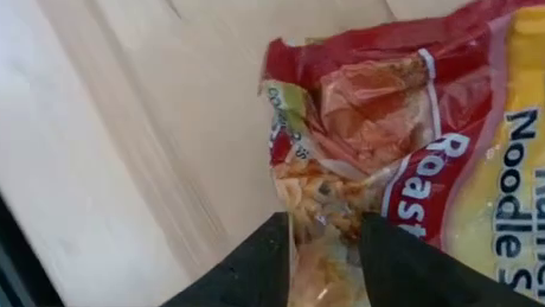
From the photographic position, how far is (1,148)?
0.548ft

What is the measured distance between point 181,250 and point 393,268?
9.4cm

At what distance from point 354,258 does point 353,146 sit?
30mm

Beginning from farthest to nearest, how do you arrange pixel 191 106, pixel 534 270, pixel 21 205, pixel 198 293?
pixel 21 205, pixel 191 106, pixel 534 270, pixel 198 293

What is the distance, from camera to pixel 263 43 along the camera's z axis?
131mm

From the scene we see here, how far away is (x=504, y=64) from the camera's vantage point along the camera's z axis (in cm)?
9.4

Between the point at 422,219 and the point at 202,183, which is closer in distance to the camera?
the point at 422,219

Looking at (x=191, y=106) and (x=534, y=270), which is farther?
(x=191, y=106)

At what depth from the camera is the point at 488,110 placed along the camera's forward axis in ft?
0.31

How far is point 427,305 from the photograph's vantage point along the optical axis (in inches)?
2.68

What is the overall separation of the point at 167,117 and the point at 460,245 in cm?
10.7

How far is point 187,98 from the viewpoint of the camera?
141mm

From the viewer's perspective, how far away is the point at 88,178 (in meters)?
0.16

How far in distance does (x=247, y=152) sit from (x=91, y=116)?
64 mm

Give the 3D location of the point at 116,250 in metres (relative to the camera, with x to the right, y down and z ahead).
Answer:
(-0.064, 0.040, 0.160)

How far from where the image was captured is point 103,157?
154 millimetres

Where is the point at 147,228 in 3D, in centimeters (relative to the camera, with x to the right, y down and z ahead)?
(-4.9, 3.0, 15.4)

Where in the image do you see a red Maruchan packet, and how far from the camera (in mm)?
[414, 189], 95 mm
